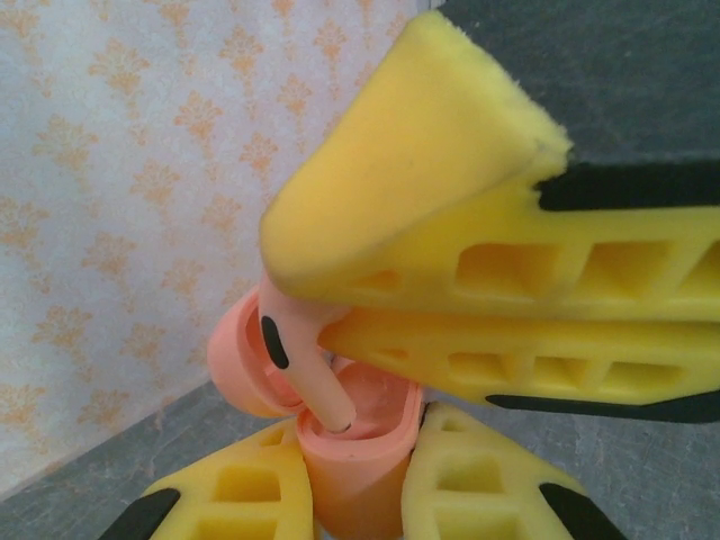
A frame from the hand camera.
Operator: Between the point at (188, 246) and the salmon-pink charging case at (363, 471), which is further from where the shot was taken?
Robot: The point at (188, 246).
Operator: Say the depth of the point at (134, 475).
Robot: 0.500 meters.
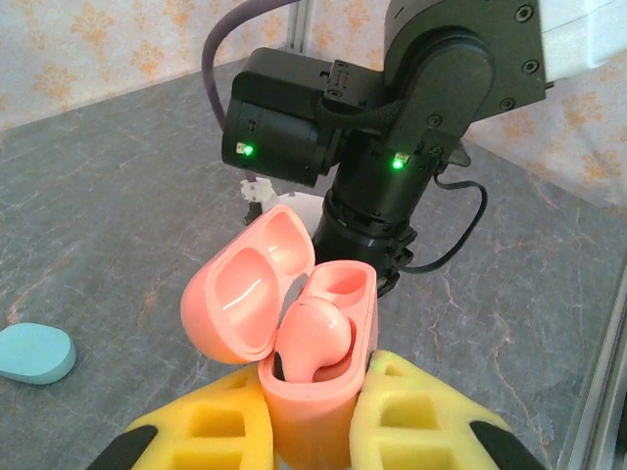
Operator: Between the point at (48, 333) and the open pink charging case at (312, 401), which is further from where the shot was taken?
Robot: The point at (48, 333).
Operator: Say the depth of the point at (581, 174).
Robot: 0.622 meters.
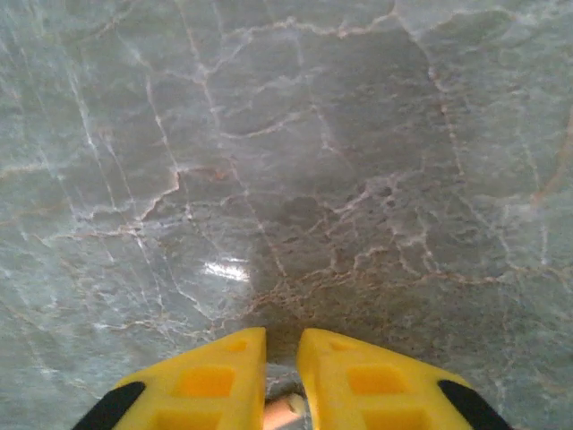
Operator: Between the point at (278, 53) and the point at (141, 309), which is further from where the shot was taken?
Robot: The point at (141, 309).
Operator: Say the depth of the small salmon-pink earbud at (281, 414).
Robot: 0.097 meters.
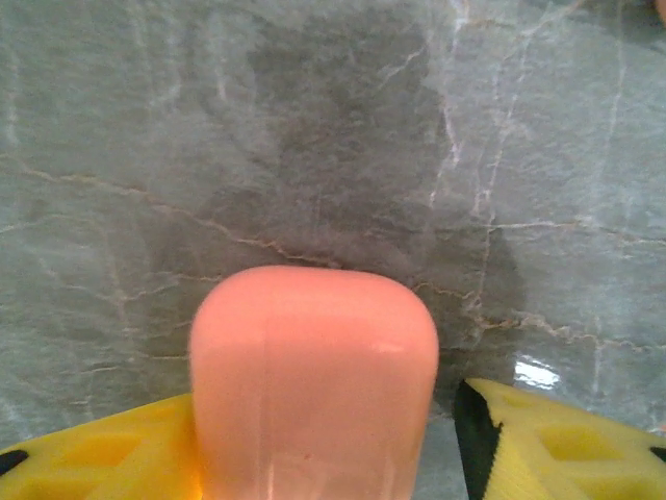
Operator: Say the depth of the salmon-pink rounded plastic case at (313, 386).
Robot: 0.067 meters.
